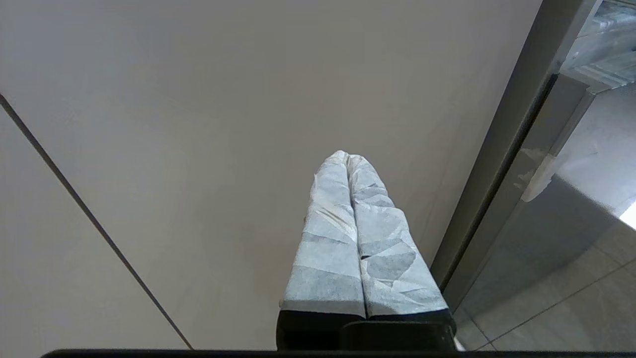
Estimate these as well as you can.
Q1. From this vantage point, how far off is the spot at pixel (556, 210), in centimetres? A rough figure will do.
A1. 51

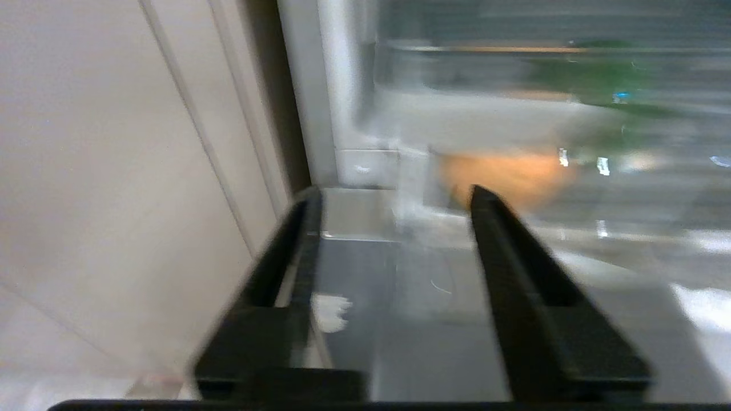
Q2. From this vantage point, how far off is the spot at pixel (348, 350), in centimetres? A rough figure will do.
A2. 45

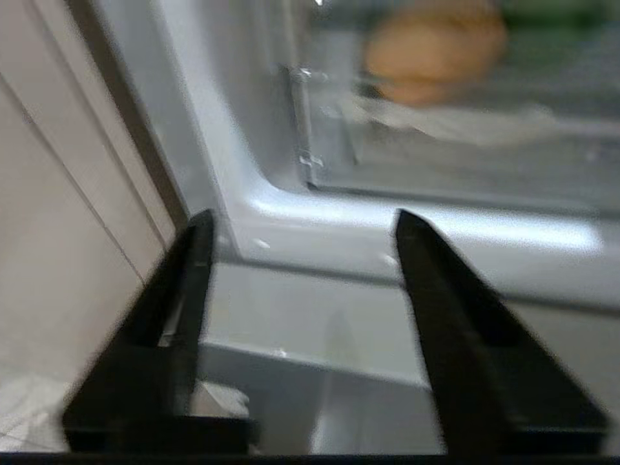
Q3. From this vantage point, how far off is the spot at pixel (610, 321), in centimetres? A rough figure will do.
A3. 23

